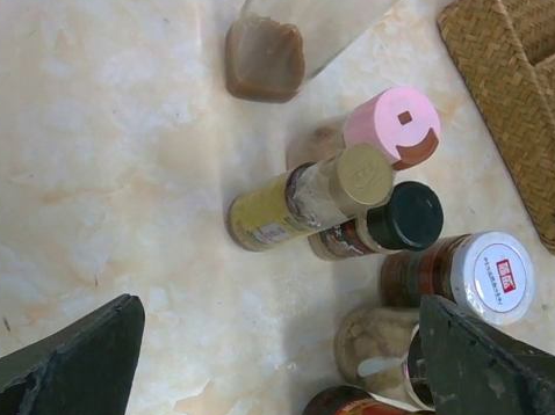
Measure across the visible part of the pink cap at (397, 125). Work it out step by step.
True size ≈ 5.1 cm
Endpoints: (359, 107), (436, 143)
Size in the image = √((436 − 359)² + (143 − 107)²) = 85 px
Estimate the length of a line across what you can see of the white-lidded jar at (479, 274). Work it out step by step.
True size ≈ 10.2 cm
Endpoints: (388, 258), (534, 285)
Size in the image = √((534 − 388)² + (285 − 258)²) = 148 px
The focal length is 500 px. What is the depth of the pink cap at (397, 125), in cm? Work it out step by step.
Distance from the camera = focal length × true size / size in the image = 500 × 5.1 / 85 = 30.0 cm
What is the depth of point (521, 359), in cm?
9.6
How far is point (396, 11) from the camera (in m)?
0.43
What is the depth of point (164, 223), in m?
0.34
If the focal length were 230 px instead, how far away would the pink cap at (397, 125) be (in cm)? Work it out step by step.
Distance from the camera = focal length × true size / size in the image = 230 × 5.1 / 85 = 13.8 cm
